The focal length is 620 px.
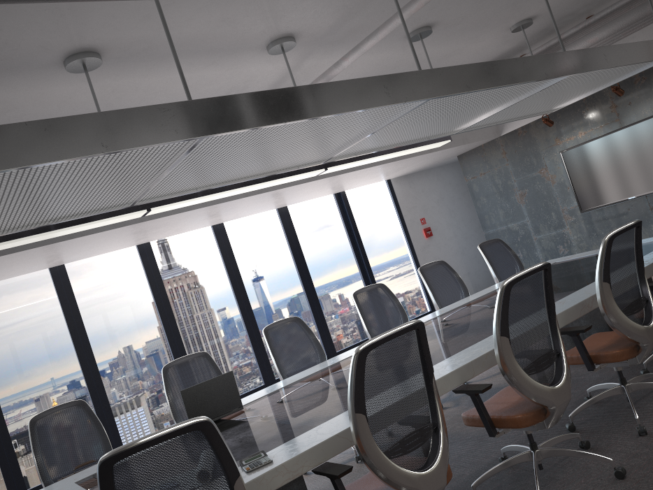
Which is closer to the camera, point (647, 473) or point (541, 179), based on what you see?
point (647, 473)

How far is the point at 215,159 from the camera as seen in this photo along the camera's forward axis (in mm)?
3736

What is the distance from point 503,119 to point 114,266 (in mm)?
5226

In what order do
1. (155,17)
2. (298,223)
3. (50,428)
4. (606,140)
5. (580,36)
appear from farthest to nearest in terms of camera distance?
(298,223), (606,140), (580,36), (50,428), (155,17)

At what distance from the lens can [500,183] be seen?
10.2 meters

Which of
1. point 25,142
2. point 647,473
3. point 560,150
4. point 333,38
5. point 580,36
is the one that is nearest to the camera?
point 25,142

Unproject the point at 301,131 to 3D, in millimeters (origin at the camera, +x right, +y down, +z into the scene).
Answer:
(-151, -689, 3769)

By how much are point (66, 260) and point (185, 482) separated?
5.89m

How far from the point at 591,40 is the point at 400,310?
3.53 meters

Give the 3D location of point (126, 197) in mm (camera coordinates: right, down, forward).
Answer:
(-1275, -303, 3940)

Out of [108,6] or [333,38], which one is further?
[333,38]

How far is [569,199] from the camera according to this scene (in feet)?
30.4

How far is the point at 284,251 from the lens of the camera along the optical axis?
9.64 m

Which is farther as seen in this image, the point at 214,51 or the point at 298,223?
the point at 298,223

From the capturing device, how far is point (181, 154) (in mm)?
3285

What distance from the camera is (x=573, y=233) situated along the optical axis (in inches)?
368

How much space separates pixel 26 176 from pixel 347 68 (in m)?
4.24

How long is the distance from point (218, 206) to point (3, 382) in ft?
10.7

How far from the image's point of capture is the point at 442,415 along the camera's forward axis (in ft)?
9.15

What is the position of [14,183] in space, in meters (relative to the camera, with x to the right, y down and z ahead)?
(-1.43, -0.28, 2.84)

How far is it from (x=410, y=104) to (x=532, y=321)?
5.31ft

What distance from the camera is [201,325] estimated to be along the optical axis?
8.68m

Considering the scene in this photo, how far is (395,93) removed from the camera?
3814mm
